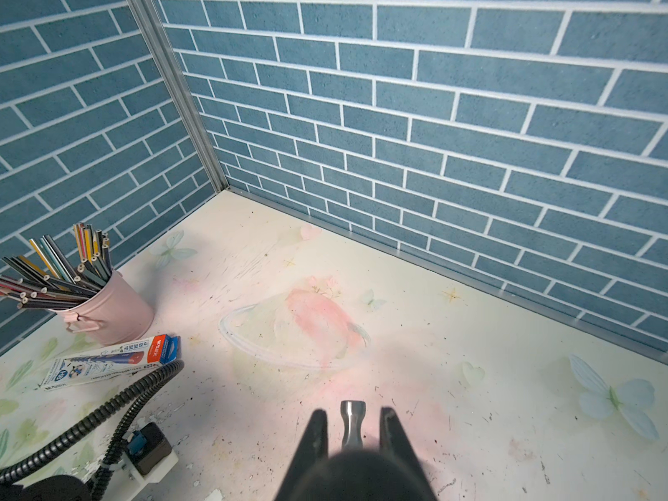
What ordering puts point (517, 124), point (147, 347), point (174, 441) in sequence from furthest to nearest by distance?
point (147, 347) → point (174, 441) → point (517, 124)

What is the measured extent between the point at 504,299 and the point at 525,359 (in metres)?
0.11

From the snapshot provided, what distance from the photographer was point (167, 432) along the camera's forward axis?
1.335 ft

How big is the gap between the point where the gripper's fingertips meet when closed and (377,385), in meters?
0.36

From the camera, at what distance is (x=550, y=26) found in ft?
0.95

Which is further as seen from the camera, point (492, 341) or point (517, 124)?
point (492, 341)

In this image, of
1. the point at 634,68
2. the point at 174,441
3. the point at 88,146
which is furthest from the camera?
the point at 88,146

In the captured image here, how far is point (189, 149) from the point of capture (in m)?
0.77

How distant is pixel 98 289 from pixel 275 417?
12.60 inches

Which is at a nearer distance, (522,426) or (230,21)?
(522,426)

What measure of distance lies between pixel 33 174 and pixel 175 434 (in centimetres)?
50.3

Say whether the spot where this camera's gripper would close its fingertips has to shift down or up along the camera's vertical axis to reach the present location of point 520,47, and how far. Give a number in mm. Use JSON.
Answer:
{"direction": "up", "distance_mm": 266}

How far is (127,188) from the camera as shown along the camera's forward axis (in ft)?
2.20

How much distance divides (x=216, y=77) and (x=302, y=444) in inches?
27.66

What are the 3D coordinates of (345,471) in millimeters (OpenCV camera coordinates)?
(3, 50, 66)

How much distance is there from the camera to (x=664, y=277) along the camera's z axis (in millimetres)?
361

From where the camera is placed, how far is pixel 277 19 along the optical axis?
1.508 ft

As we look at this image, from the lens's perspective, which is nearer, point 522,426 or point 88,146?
point 522,426

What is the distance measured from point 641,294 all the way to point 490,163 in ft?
0.94

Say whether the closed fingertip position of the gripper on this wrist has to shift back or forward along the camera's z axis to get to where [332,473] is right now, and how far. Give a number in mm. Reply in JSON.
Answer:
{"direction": "back", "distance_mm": 28}

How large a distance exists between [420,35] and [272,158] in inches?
16.08

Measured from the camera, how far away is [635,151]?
30.7cm

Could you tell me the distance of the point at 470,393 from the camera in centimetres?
39.9

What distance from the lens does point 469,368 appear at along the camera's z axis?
16.62 inches

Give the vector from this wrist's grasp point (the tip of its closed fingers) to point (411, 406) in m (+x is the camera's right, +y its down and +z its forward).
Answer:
(0.108, 0.157, 0.302)

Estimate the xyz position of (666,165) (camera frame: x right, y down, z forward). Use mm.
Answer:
(371, -89, 298)

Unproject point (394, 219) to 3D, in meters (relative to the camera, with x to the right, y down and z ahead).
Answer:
(0.127, -0.057, 0.576)
